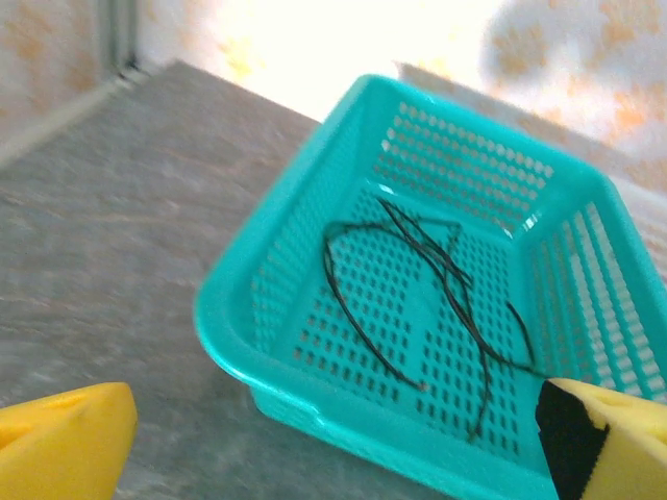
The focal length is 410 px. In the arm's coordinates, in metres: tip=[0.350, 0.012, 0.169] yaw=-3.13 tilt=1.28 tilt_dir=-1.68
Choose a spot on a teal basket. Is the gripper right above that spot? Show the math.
Teal basket: pixel (549, 244)
Spot straight below the gripper: below the picture
Offset right in the picture ~ 0.264 m
Offset up in the picture ~ 0.250 m
Picture right, in the arm's axes = (cos(yaw), sin(yaw)) = (cos(-3.13), sin(-3.13)) = (-1.000, -0.012)
Picture up, in the arm's axes = (-sin(yaw), cos(yaw)) = (0.012, -1.000)
Move = offset right * picture right + offset up * picture up = 0.264 * (-1.000, -0.012) + 0.250 * (0.012, -1.000) = (-0.261, -0.253) m
Goal = tip + move = (0.350, 0.012) + (-0.261, -0.253) = (0.089, -0.241) m
Distance to move = sqrt((-0.261)**2 + (-0.253)**2) = 0.363 m
Lined up (within 0.02 m)? 0.363 >= 0.02, so no
